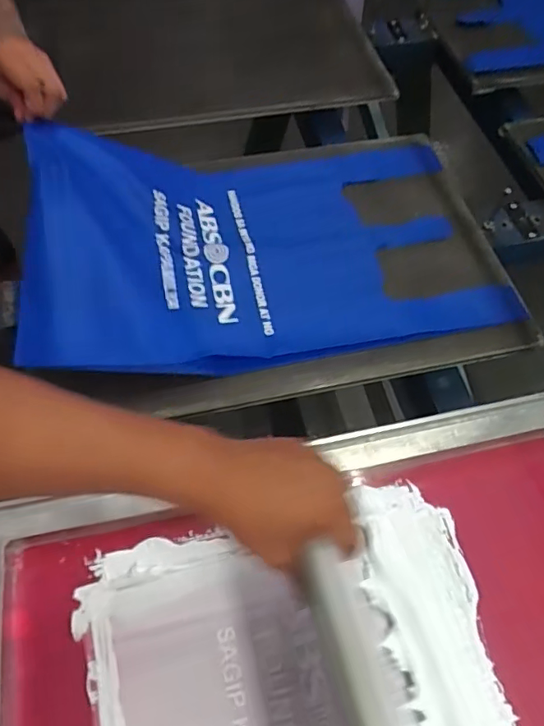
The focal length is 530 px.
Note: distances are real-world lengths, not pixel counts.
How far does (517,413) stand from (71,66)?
1.04 meters

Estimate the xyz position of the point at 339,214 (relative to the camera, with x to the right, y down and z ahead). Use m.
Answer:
(0.092, -0.200, 0.719)

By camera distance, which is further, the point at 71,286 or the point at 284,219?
the point at 284,219

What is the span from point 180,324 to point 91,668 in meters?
0.34

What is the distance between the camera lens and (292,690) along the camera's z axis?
45.1 cm

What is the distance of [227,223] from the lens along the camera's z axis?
0.71m

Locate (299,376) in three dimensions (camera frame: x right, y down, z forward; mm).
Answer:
(31, 15, 609)

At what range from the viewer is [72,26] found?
3.284 ft

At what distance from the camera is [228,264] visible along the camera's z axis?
67.3 centimetres

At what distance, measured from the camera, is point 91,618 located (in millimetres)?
474

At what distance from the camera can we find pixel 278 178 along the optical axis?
0.75 metres

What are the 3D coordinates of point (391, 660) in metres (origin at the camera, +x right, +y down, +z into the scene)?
(0.100, 0.249, 0.448)

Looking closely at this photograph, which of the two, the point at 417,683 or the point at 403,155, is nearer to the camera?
the point at 417,683

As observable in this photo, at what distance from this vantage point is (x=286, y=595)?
0.49 meters

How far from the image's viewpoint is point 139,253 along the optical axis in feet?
2.01

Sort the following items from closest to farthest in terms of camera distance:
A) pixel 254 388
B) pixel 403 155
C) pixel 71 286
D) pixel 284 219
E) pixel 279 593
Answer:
pixel 279 593 < pixel 71 286 < pixel 254 388 < pixel 284 219 < pixel 403 155

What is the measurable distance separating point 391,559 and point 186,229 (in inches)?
17.91

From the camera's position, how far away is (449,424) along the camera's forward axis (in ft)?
1.81

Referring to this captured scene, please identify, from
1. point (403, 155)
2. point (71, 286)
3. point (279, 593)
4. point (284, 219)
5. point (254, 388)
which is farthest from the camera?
point (403, 155)

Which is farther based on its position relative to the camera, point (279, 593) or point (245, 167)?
point (245, 167)

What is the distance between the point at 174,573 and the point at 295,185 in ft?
1.72

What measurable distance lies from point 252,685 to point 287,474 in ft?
0.74

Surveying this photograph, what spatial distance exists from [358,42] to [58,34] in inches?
22.45
